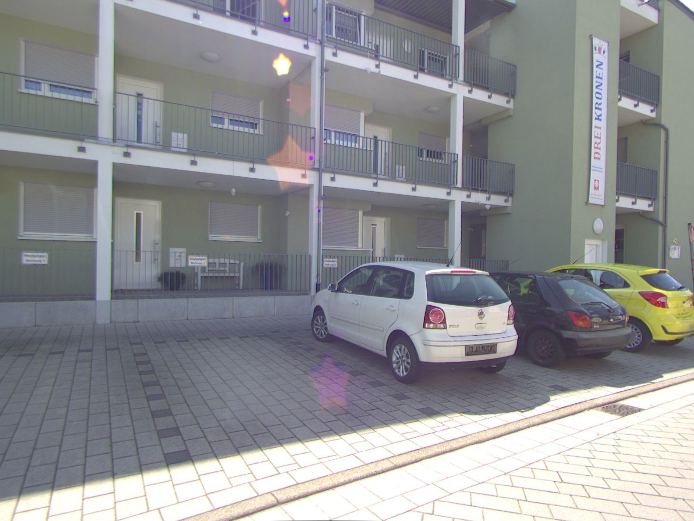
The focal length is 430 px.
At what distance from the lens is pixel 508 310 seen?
19.2 ft

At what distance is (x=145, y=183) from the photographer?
35.1ft

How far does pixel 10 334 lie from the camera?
21.0 feet

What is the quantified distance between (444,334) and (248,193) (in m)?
8.52

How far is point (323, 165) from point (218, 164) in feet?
12.6

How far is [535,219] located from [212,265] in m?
9.74

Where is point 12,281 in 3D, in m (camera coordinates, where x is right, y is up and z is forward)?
(-7.09, -0.42, 8.72)

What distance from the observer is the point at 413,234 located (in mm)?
15285

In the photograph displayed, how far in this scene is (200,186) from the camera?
11413 mm

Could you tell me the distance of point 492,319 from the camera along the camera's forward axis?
548 cm

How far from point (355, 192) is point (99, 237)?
687 cm

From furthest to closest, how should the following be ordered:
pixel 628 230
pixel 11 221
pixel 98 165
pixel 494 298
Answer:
pixel 628 230
pixel 11 221
pixel 98 165
pixel 494 298

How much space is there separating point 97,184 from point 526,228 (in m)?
11.9

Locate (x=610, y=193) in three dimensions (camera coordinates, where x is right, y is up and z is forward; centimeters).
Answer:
(814, 200, 1365)

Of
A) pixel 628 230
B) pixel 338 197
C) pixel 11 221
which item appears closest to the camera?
pixel 11 221

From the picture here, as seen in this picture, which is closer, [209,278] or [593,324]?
[593,324]

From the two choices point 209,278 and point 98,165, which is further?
point 209,278

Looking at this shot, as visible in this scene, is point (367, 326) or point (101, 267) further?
point (101, 267)

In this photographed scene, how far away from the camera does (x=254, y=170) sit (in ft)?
32.1

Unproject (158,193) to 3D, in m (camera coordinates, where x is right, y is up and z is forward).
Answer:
(-4.92, 1.67, 10.88)

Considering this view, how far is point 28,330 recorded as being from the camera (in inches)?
284

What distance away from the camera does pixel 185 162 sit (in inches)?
355

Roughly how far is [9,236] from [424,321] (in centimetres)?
891
